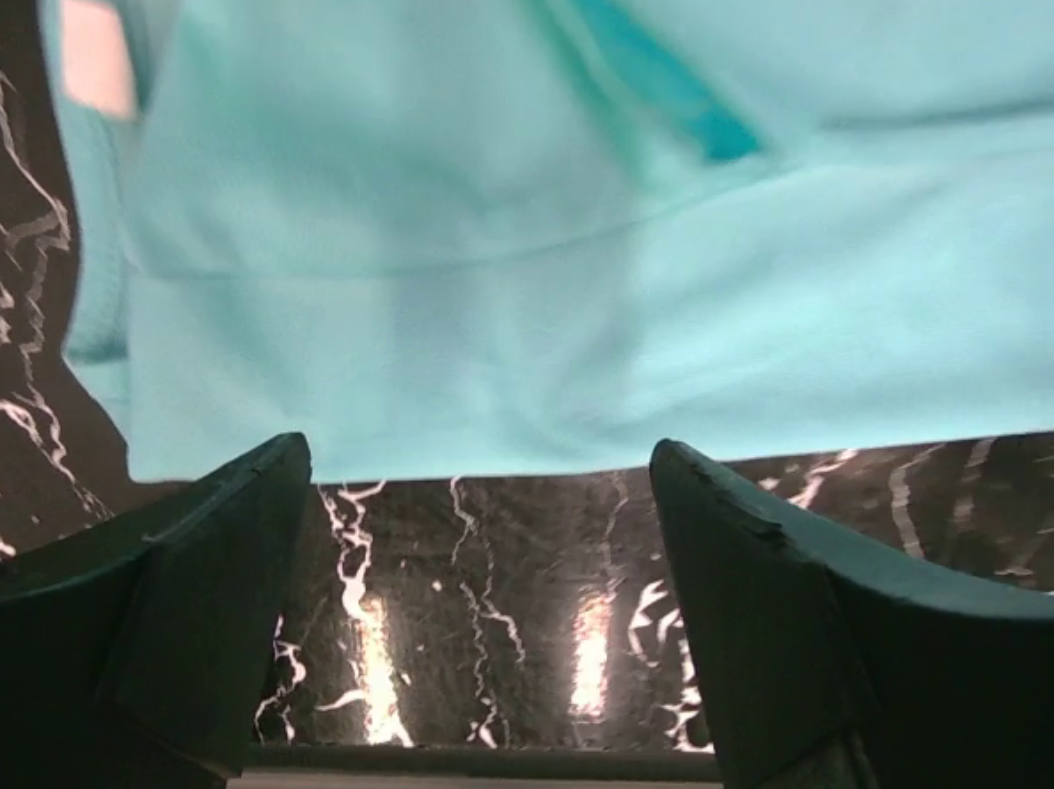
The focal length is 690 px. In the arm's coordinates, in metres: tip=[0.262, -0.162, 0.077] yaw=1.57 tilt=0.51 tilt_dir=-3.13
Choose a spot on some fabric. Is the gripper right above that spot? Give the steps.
Fabric: at (444, 204)
Where the gripper would land: (484, 351)
Gap right in the image: about -0.012 m
Gap up in the image: about 0.045 m
Image right, in the arm's axes = (cos(yaw), sin(yaw)) = (cos(1.57), sin(1.57)) = (0.001, 1.000)
Image up, in the arm's axes = (-sin(yaw), cos(yaw)) = (-1.000, 0.001)
Move = gap right * image right + gap up * image up = -0.012 * (0.001, 1.000) + 0.045 * (-1.000, 0.001) = (-0.045, -0.012) m
Target = tip + move = (0.262, -0.162) + (-0.045, -0.012) = (0.217, -0.174) m
Distance to move = sqrt((-0.045)^2 + (-0.012)^2) = 0.047 m
Lined up (within 0.02 m)? 0.047 >= 0.02, so no
